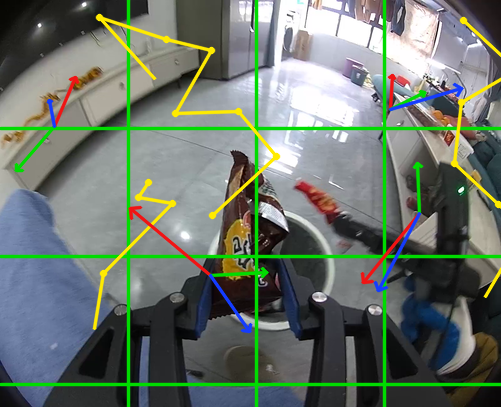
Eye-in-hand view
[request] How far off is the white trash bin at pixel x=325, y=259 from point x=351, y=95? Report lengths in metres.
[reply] 2.321 metres
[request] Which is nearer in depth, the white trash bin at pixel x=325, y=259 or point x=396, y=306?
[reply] the white trash bin at pixel x=325, y=259
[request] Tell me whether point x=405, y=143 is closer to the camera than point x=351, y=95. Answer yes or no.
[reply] yes
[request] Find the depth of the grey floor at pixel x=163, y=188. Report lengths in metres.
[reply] 0.780 metres
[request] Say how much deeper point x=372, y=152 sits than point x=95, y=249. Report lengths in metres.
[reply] 0.486 metres
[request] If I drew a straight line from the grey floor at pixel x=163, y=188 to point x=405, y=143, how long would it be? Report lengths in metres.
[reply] 1.232 metres
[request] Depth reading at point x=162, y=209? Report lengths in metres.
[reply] 0.720 metres
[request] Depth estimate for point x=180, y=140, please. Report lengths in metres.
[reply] 0.972 metres
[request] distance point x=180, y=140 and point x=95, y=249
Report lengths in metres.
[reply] 0.714 metres
